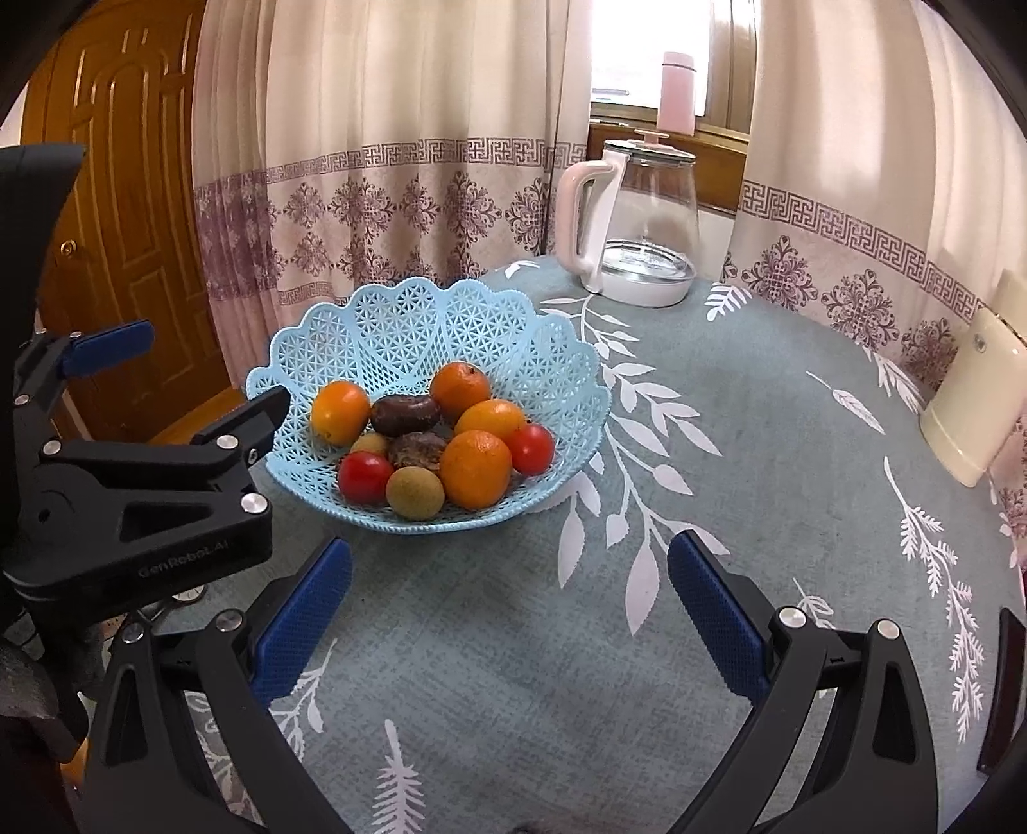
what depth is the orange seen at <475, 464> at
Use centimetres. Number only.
18.6

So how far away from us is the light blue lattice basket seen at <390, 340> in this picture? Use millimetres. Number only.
293

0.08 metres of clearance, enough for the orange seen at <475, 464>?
yep

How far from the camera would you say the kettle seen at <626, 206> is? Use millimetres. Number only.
376

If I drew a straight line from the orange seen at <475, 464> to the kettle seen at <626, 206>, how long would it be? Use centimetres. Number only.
35.2

